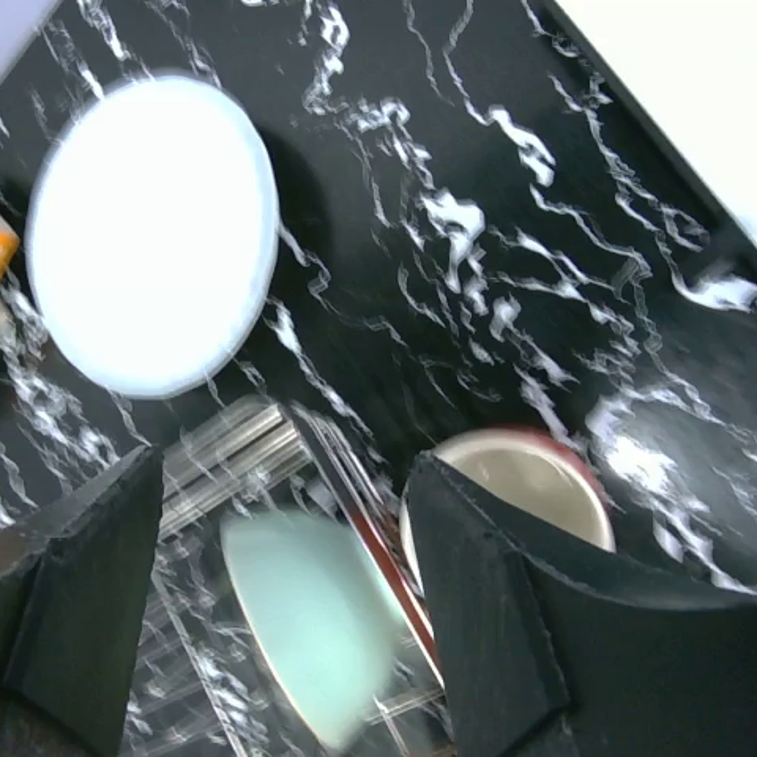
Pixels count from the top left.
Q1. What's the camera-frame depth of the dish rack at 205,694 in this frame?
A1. The depth is 0.443m.

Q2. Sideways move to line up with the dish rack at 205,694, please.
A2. 0.057m left, approximately.

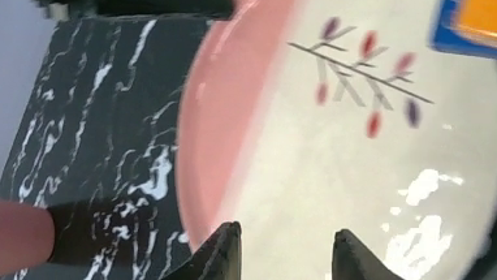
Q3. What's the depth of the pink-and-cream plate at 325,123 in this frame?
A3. The depth is 0.263m.

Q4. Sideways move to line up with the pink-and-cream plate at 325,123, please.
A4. 0.021m right, approximately.

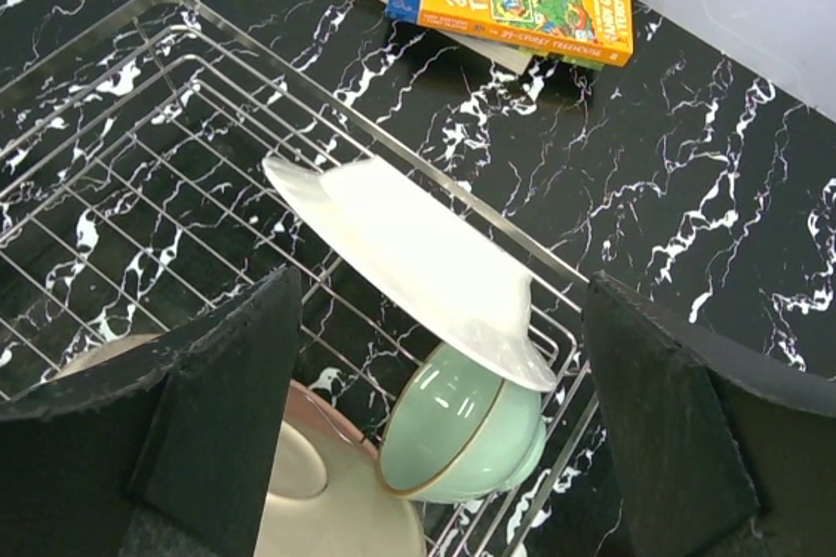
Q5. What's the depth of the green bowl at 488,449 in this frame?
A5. The depth is 0.303m.

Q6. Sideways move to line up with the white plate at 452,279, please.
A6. 0.007m right, approximately.

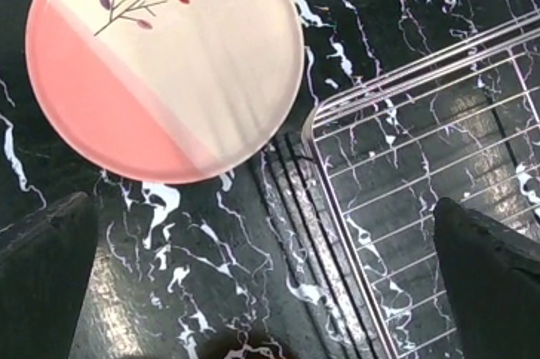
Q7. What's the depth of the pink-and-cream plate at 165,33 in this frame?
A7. The depth is 0.448m.

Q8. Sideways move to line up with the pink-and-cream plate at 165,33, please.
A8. 0.085m left, approximately.

